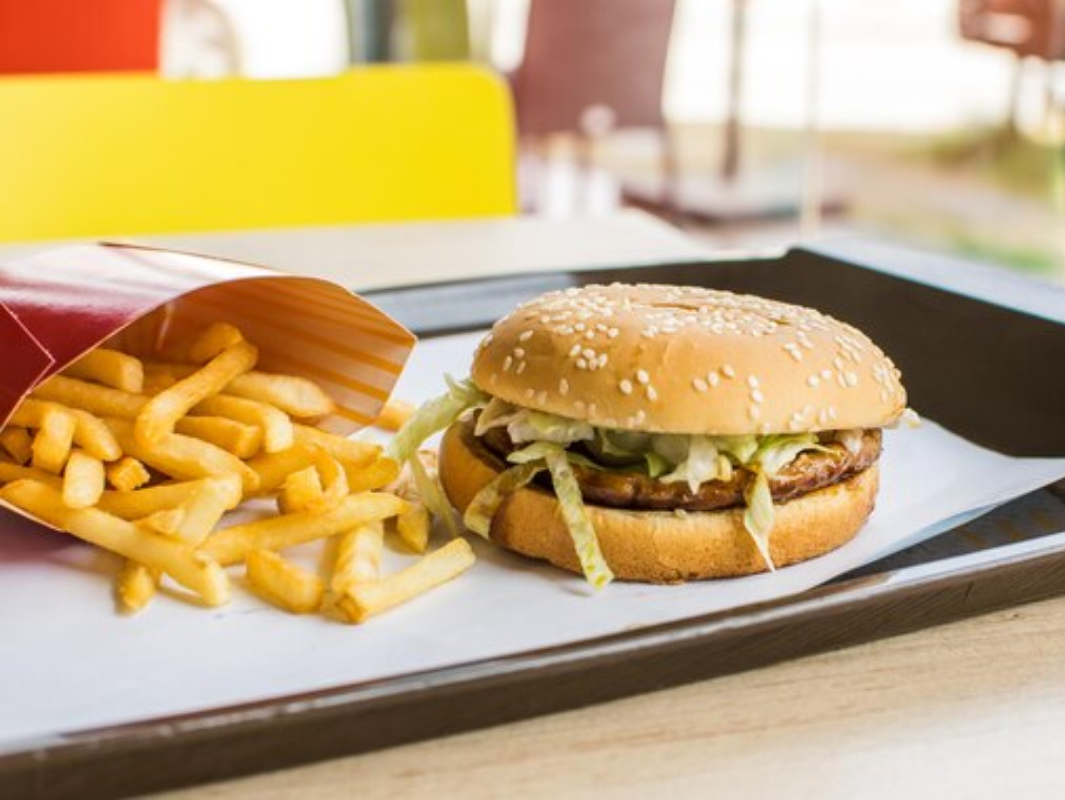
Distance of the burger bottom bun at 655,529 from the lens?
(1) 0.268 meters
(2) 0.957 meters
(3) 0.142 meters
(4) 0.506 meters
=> 4
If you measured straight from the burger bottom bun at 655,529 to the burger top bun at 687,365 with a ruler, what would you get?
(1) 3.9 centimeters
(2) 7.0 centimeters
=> 1
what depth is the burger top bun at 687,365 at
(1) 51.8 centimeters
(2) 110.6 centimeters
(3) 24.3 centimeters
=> 1
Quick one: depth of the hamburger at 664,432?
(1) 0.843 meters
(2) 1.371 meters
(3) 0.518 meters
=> 3
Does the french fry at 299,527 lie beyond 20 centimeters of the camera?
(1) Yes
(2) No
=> 1
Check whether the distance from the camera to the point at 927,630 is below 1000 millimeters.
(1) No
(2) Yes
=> 2
